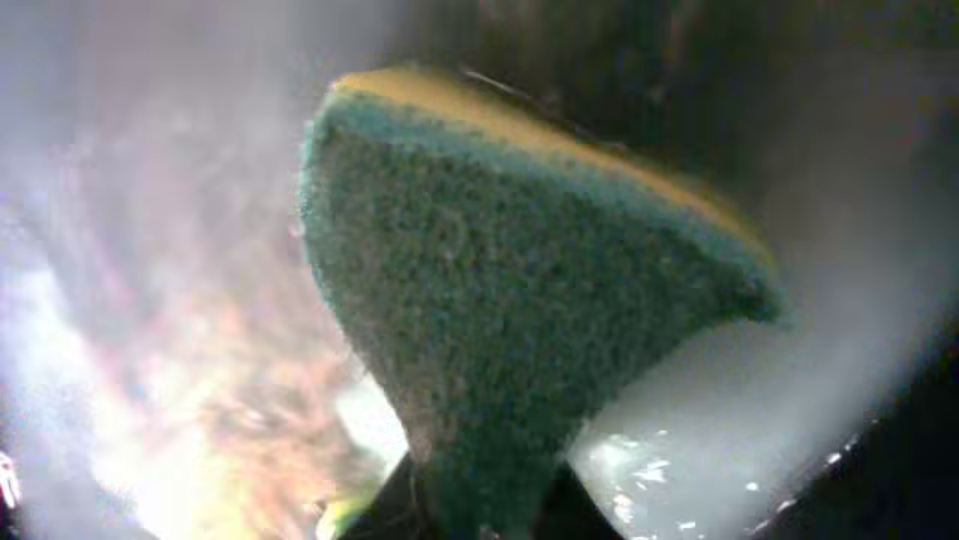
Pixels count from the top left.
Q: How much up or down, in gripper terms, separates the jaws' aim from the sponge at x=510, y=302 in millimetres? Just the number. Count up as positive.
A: +37
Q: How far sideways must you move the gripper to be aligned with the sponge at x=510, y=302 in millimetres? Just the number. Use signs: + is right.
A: +5
